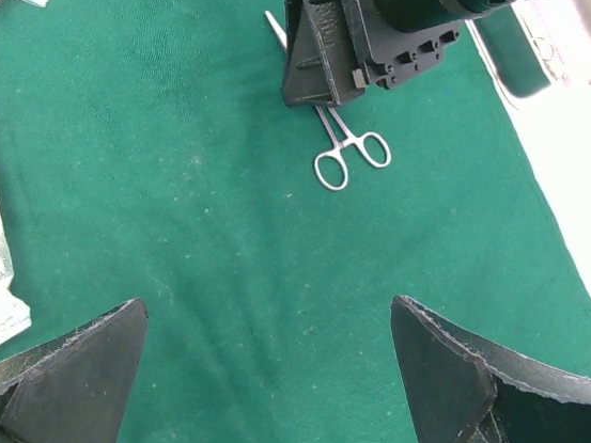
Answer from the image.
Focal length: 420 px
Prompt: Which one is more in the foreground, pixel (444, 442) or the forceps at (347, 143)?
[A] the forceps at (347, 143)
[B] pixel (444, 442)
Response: [B]

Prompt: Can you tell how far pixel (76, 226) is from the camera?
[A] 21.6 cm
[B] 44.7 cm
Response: [A]

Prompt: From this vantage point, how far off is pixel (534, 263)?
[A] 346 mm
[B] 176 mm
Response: [A]

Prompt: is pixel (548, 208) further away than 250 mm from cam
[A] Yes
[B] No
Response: [A]

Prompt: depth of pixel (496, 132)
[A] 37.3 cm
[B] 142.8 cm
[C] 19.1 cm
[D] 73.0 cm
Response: [A]

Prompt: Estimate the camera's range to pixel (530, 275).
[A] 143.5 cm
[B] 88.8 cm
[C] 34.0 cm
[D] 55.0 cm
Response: [C]

